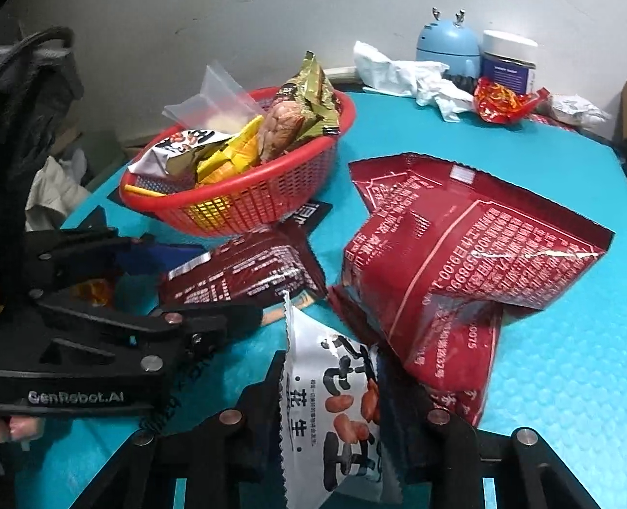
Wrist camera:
farther of the dark brown snack packet @ [244, 271] and the blue round gadget @ [448, 42]:
the blue round gadget
the red wrapper @ [507, 100] vs the white peanut packet @ [331, 412] farther:
the red wrapper
the red wrapper @ [507, 100] to the large red snack bag @ [463, 261] dist:
11 in
depth of the large red snack bag @ [463, 261]:
3 in
distance between the white peanut packet @ [331, 412] and the white-lidded jar @ [507, 61]:
15 in
the spot at pixel [246, 312]/the white-lidded jar @ [507, 61] farther from lens:
the white-lidded jar @ [507, 61]
